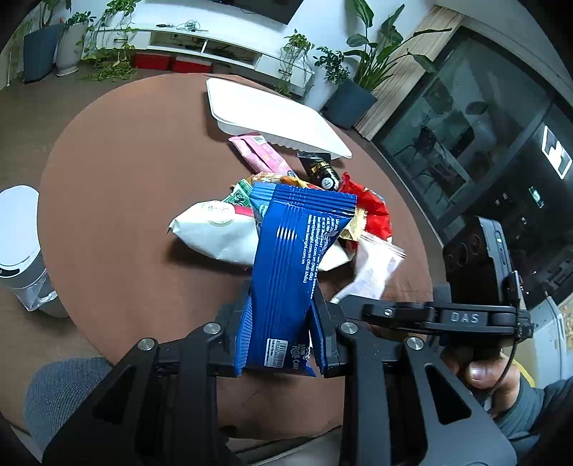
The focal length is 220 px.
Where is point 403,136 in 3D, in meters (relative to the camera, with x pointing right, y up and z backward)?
(1.670, 1.270, -2.493)

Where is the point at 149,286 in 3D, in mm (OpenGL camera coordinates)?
(-100, -43, -149)

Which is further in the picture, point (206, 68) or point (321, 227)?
point (206, 68)

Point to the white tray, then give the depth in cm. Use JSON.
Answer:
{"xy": [272, 115], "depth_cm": 39.0}

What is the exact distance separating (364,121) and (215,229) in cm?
282.1

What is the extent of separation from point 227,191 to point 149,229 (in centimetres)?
10.0

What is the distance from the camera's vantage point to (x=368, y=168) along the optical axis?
526 millimetres

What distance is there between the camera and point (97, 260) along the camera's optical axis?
0.136 metres

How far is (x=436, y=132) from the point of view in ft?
7.284

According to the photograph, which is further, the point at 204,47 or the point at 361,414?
the point at 204,47

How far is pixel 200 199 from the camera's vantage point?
0.221 m

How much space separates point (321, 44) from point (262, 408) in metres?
2.539

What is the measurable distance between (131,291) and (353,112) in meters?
2.542

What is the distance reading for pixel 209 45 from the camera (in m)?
1.369

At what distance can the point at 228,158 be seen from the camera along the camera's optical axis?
0.280m

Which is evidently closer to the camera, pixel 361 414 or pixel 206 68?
pixel 361 414

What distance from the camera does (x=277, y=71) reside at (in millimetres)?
1623

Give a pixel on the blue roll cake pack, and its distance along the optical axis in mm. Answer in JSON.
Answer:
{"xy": [286, 272], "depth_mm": 103}

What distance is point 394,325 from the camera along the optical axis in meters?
0.131
